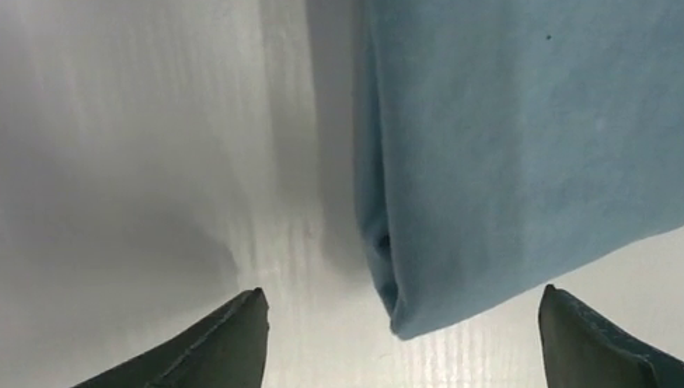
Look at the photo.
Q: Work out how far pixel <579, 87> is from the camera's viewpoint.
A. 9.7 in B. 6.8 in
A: B
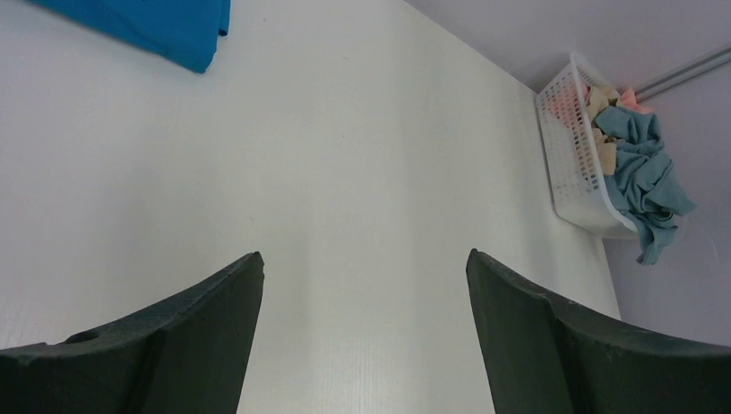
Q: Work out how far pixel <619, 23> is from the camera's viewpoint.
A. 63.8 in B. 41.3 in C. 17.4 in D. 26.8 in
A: D
